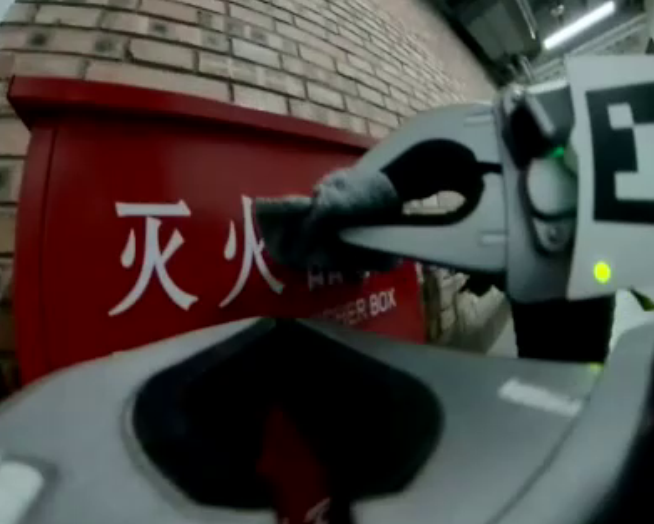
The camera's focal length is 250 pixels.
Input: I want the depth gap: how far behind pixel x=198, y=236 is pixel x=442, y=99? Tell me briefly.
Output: Around 89.8cm deeper.
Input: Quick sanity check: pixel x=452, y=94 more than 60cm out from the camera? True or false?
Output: True
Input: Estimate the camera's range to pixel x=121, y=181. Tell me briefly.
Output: The camera is 10.4cm from pixel x=121, y=181.
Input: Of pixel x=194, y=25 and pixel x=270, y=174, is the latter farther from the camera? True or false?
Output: False
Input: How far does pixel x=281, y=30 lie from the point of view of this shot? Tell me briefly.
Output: I'd say 42.3cm.
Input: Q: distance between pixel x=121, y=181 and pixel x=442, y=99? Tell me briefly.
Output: Around 135.3cm, point to point.
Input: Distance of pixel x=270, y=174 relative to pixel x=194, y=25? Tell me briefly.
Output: Close to 42.5cm.
